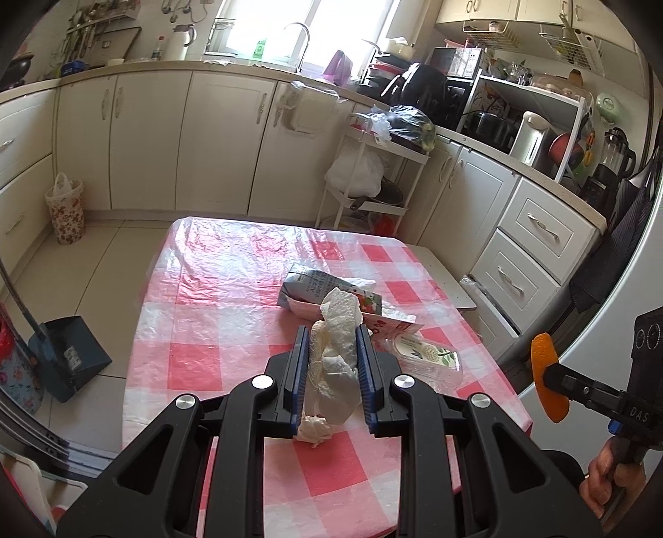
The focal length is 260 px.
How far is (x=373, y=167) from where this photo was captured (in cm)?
97.6

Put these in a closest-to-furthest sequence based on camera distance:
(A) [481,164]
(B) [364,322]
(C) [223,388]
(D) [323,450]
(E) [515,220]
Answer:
1. (D) [323,450]
2. (C) [223,388]
3. (B) [364,322]
4. (E) [515,220]
5. (A) [481,164]

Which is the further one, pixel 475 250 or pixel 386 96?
pixel 386 96

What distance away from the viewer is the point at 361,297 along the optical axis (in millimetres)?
301

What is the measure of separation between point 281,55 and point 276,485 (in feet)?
6.048

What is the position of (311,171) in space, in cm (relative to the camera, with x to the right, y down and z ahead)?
(-8.3, -46.1, 114.8)

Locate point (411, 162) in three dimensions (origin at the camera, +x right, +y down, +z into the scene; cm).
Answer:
(41.0, -53.5, 115.6)

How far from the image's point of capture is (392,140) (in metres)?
0.956

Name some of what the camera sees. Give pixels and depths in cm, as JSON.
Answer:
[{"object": "table", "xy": [232, 298], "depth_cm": 31.1}]

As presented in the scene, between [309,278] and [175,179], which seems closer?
[309,278]

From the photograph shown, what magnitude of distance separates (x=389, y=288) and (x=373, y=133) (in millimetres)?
686

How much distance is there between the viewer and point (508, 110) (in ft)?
3.488

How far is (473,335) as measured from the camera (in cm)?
39.0

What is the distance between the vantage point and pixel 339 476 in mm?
171

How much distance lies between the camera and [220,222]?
439mm

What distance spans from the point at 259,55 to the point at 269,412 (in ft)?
5.746

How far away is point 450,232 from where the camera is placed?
3.301ft

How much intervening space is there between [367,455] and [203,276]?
0.297 metres
